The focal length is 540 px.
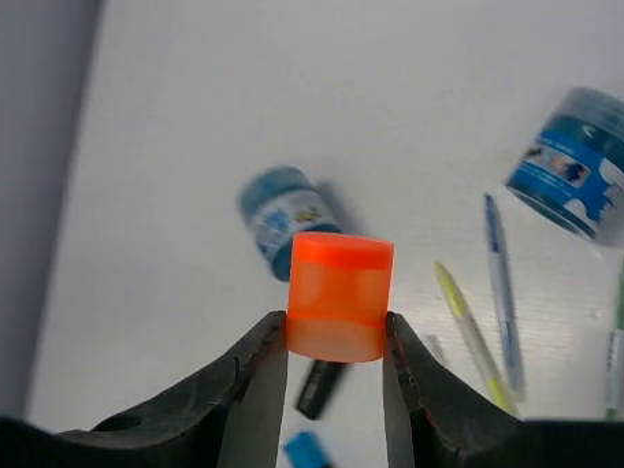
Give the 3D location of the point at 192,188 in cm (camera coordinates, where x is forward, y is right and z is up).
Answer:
(56.4, -12.2, 4.6)

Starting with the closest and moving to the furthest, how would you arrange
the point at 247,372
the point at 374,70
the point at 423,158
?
the point at 247,372
the point at 423,158
the point at 374,70

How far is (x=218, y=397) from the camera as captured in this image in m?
0.088

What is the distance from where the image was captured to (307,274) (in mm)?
135

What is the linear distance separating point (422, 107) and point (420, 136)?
24 mm

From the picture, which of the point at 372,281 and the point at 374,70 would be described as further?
the point at 374,70

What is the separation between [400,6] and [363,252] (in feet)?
1.290

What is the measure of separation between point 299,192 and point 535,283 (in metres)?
0.188

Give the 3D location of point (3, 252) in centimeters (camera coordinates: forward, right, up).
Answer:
(67.6, -37.2, -2.3)

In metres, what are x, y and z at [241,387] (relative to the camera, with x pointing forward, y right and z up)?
(0.093, -0.012, -0.027)

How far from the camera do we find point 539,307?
1.139 ft

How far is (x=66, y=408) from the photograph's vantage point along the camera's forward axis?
60.8 centimetres

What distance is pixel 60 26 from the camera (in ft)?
2.432

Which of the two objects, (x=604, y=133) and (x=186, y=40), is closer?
(x=604, y=133)

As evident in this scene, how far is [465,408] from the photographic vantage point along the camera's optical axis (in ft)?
0.262

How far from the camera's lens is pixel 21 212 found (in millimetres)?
694

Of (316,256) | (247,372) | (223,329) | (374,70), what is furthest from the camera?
(223,329)

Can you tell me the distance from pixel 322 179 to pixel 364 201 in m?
0.050

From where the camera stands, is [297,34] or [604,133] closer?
[604,133]

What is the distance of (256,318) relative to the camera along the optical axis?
18.95 inches

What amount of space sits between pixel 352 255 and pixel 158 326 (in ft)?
1.502

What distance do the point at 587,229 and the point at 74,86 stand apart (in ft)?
2.253

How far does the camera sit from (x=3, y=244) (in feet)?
2.219
